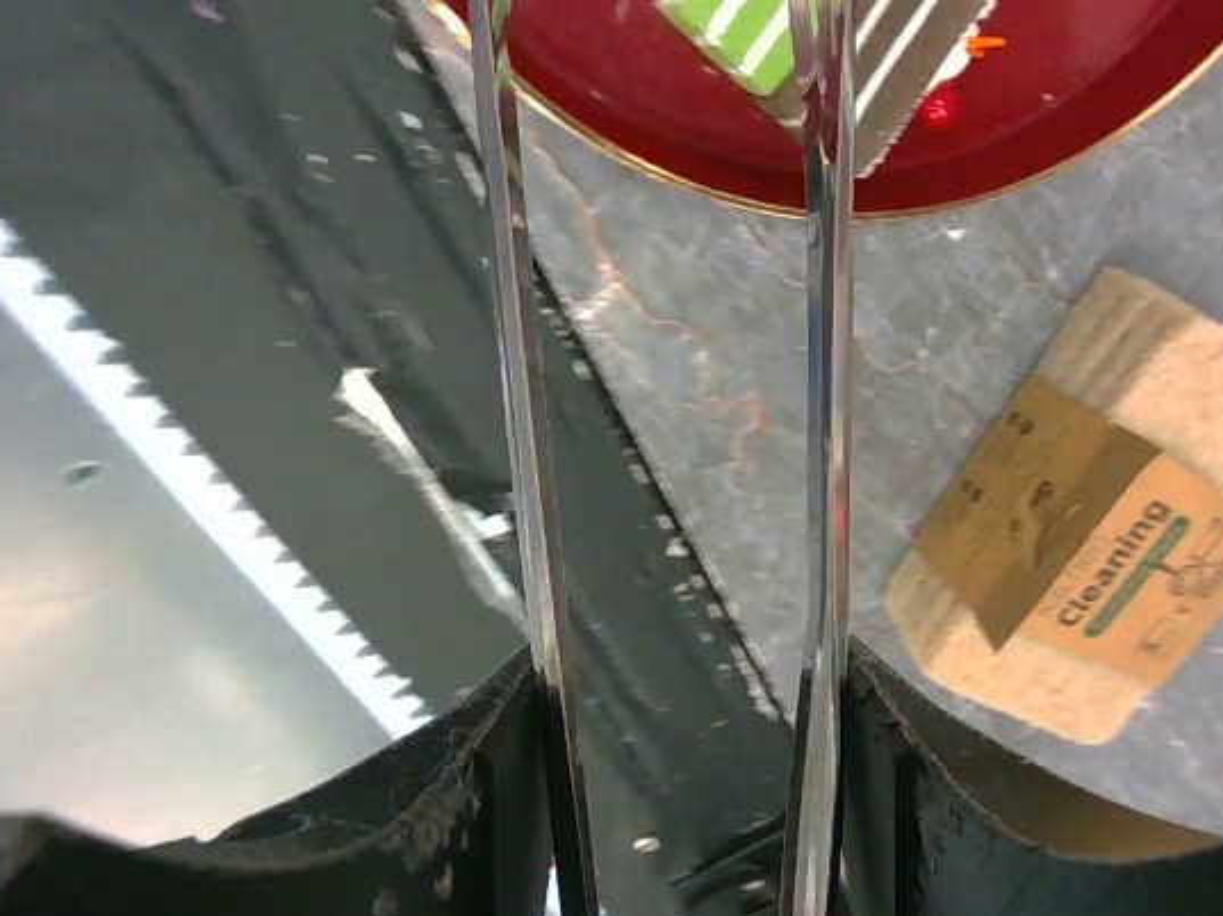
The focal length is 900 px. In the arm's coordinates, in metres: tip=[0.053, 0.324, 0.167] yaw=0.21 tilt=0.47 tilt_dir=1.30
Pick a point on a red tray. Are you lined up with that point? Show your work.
Red tray: pixel (1078, 74)
Where the gripper would land: (580, 387)
Gap right in the image ≈ 0.158 m
Gap up in the image ≈ 0.090 m
Image right, in the arm's axes = (cos(yaw), sin(yaw)) = (cos(0.21), sin(0.21)) = (0.978, 0.208)
Image up, in the arm's axes = (-sin(yaw), cos(yaw)) = (-0.208, 0.978)
Move = gap right × image right + gap up × image up = 0.158 × (0.978, 0.208) + 0.090 × (-0.208, 0.978) = (0.136, 0.121) m
Target = tip + move = (0.053, 0.324) + (0.136, 0.121) = (0.189, 0.445) m
Length of the move = √(0.136² + 0.121²) = 0.182 m
Lined up (within 0.02 m)? 0.182 ≥ 0.02, so no
